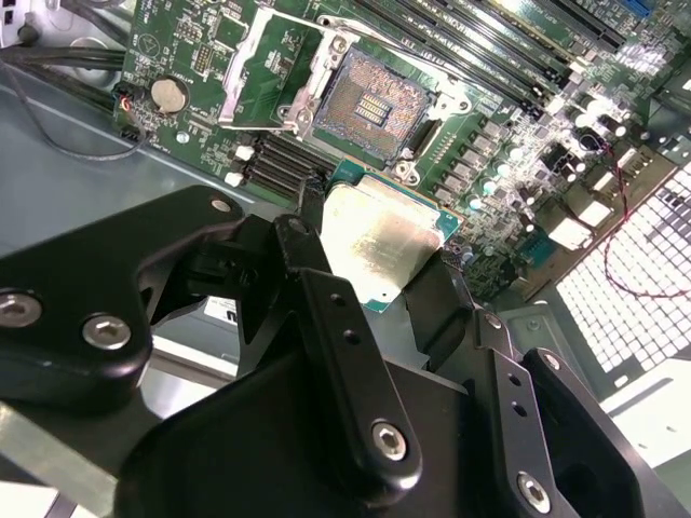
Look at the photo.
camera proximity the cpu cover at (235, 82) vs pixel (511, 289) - the cpu cover at (235, 82)
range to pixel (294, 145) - 0.274 m
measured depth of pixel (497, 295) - 0.335 m
